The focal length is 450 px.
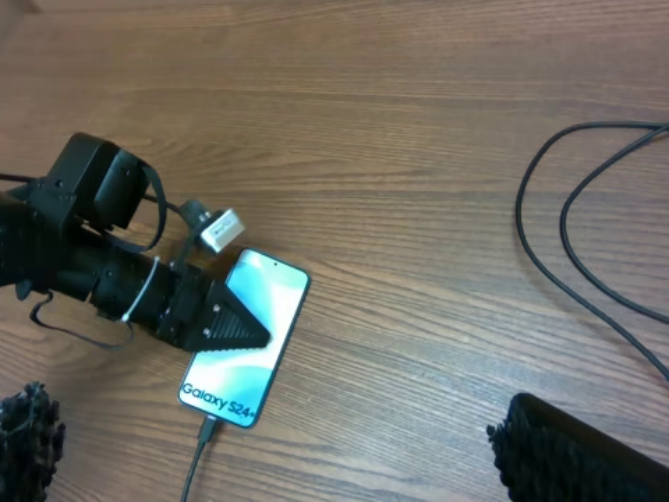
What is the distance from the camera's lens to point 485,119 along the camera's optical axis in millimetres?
490

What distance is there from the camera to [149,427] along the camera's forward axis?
17.04 inches

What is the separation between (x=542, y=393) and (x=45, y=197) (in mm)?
416

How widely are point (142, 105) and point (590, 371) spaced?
2.041ft

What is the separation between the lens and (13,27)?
819mm

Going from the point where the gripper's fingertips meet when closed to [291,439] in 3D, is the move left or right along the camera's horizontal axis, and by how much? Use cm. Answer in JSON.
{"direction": "left", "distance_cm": 2.8}

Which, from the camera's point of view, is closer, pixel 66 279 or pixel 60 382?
pixel 66 279

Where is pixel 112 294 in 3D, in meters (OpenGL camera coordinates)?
(-0.178, -0.035, -0.345)

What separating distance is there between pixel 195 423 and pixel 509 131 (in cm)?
42.6

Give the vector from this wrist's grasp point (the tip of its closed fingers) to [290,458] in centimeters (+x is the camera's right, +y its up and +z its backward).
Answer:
(-2.9, -14.7, -30.0)

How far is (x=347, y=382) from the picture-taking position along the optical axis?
0.41 metres

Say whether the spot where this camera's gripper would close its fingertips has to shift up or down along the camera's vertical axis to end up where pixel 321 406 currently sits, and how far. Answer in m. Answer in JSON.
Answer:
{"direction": "down", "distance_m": 0.105}

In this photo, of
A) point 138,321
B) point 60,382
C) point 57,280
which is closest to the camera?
point 57,280

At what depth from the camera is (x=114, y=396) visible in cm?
45.4

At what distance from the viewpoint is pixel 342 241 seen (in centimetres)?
46.8

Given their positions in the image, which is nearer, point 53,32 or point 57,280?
point 57,280

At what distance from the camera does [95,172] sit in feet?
1.08

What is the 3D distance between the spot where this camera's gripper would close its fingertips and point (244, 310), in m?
0.30

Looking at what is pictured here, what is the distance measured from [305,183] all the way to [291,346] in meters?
0.18

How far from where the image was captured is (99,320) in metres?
0.50

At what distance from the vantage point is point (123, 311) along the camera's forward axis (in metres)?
0.35

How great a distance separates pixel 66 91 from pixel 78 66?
0.05 m

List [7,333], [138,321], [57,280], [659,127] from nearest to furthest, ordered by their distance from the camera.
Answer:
[57,280] → [138,321] → [659,127] → [7,333]

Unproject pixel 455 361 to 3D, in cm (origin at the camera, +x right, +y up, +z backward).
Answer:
(10.2, -9.5, -39.9)

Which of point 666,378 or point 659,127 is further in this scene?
point 659,127

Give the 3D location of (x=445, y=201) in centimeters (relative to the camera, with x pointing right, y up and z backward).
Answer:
(10.8, 4.9, -46.1)

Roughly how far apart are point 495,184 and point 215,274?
0.988 ft
